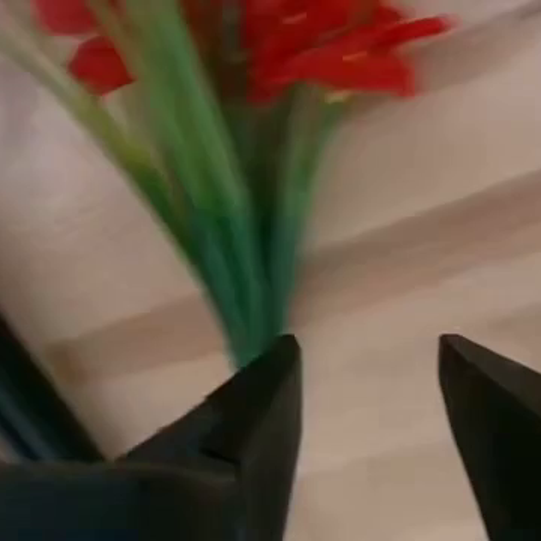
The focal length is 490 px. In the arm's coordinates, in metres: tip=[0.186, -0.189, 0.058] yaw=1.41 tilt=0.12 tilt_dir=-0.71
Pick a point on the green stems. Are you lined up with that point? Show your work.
Green stems: pixel (232, 257)
Where the gripper would land: (363, 242)
Gap right in the picture ~ -0.041 m
Gap up in the picture ~ 0.003 m
Picture right, in the arm's axes = (cos(yaw), sin(yaw)) = (cos(1.41), sin(1.41)) = (0.160, 0.987)
Picture up, in the arm's axes = (-sin(yaw), cos(yaw)) = (-0.987, 0.160)
Move = gap right * picture right + gap up * picture up = -0.041 * (0.160, 0.987) + 0.003 * (-0.987, 0.160) = (-0.010, -0.040) m
Goal = tip + move = (0.186, -0.189) + (-0.010, -0.040) = (0.176, -0.229) m
Length of the move = sqrt((-0.010)**2 + (-0.040)**2) = 0.041 m
Lined up (within 0.02 m)? 0.041 >= 0.02, so no
